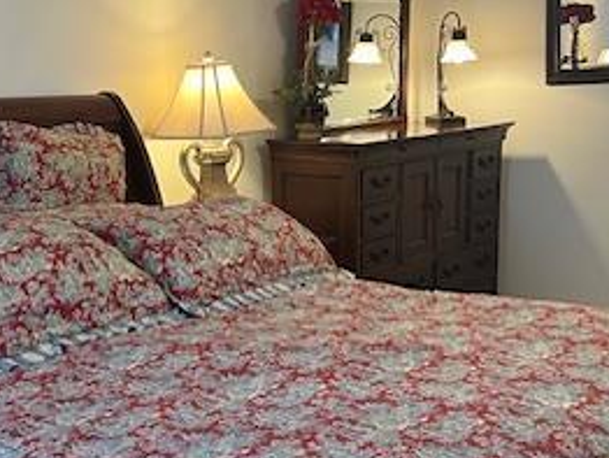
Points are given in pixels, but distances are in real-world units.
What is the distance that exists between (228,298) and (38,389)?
88 cm

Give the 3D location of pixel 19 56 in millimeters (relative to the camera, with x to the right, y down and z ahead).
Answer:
(-934, -565, 3658)

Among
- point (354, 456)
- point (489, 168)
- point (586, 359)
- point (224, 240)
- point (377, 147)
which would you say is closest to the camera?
point (354, 456)

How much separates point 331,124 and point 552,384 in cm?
277

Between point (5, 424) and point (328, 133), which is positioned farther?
point (328, 133)

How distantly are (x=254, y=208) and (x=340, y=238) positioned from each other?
3.63 feet

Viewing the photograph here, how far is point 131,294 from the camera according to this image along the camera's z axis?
2.76m

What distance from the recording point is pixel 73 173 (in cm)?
342

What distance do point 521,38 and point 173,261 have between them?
10.6 ft

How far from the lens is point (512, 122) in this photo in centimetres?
575

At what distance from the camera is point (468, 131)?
5205 millimetres

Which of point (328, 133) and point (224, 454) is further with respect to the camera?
point (328, 133)

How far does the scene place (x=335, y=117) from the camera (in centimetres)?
492

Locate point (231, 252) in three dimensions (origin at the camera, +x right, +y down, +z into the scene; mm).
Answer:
(-203, 64, 3111)

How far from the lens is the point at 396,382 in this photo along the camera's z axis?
2281 mm

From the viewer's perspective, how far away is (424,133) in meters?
5.10

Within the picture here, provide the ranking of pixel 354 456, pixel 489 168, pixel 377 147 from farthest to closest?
1. pixel 489 168
2. pixel 377 147
3. pixel 354 456

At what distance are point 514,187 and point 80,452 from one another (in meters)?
4.30

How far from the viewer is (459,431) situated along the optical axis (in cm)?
196

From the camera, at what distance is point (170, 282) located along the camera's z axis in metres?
2.92

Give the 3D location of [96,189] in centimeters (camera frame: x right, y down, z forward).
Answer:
(-65, -12, 351)

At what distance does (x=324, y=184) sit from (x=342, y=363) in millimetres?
2154

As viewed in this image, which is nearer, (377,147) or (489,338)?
(489,338)
